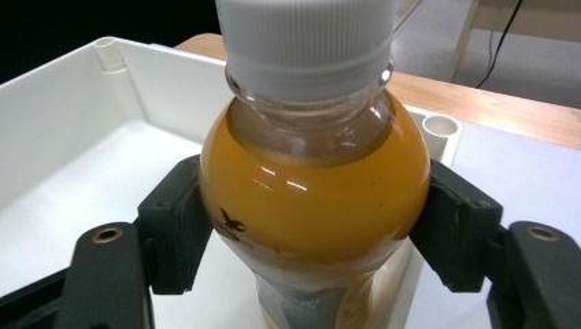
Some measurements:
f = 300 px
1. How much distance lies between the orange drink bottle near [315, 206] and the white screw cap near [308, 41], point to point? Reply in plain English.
roughly 32 mm
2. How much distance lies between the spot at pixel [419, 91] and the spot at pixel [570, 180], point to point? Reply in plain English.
roughly 169 mm
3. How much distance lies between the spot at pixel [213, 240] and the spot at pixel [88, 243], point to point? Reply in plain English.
roughly 148 mm
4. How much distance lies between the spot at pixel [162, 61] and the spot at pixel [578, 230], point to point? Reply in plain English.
roughly 318 mm
